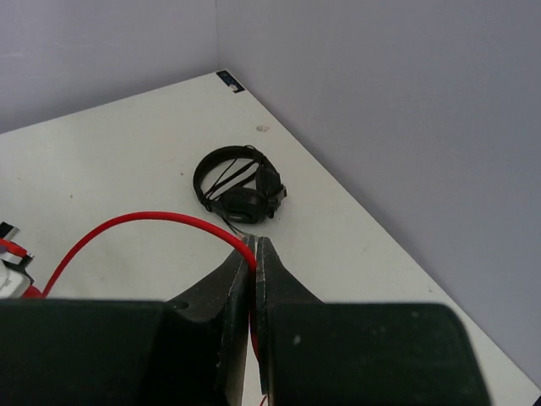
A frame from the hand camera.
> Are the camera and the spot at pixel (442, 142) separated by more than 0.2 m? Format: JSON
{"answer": true}
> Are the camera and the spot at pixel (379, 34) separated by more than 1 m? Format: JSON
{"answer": false}
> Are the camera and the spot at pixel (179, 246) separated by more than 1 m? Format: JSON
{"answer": false}
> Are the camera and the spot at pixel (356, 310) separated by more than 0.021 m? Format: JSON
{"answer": true}
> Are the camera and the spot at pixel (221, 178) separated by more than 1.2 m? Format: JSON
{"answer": false}
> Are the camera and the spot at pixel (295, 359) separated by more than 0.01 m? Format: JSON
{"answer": true}
